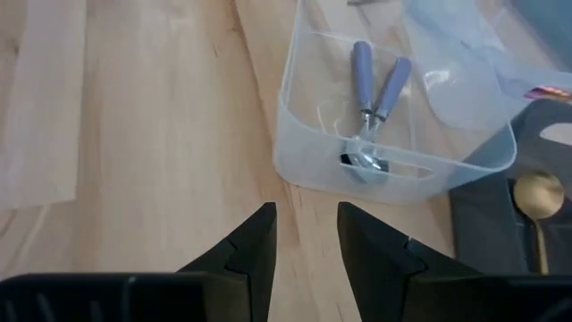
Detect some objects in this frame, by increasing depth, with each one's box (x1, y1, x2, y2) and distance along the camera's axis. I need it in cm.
1. dark gray tray: [450, 100, 572, 275], 22.1 cm
2. gold spoon: [513, 171, 565, 275], 23.2 cm
3. clear plastic bin: [273, 0, 516, 204], 25.4 cm
4. utensil with purple handle: [341, 41, 412, 183], 26.0 cm
5. translucent plastic bag: [404, 0, 507, 129], 33.9 cm
6. clear plastic bin: [475, 0, 572, 115], 36.5 cm

